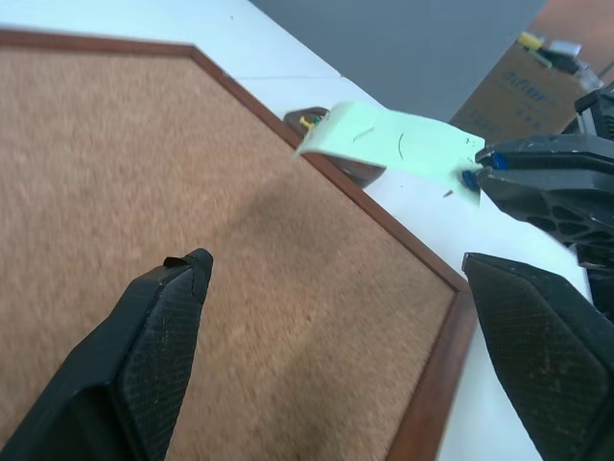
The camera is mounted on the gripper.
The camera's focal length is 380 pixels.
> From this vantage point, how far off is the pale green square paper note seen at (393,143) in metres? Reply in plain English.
Depth: 0.152 m.
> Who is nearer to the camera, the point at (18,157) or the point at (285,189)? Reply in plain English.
The point at (18,157) is in front.
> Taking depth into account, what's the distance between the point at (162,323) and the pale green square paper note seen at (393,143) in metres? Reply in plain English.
Somewhere around 0.115 m.
